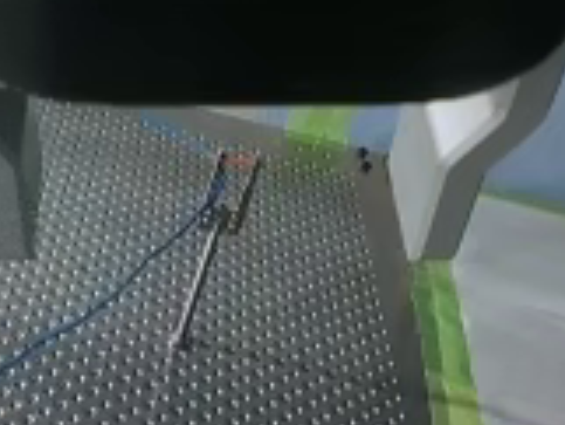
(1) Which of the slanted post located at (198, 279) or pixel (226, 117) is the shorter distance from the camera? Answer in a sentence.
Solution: Measured from the camera, the closer of the slanted post located at (198, 279) and pixel (226, 117) is the slanted post located at (198, 279).
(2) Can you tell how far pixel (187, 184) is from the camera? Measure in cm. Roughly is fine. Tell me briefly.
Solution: In camera coordinates, pixel (187, 184) has a depth of 100 centimetres.
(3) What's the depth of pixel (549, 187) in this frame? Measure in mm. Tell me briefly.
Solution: The distance from the camera to pixel (549, 187) is 1319 millimetres.
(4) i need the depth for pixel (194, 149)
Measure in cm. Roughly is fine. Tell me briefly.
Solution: The distance between the lens and pixel (194, 149) is 106 centimetres.
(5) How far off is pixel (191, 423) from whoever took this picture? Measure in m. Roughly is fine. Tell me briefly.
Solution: Pixel (191, 423) lies at roughly 0.73 metres from the camera.
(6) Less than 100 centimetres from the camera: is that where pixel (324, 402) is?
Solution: yes
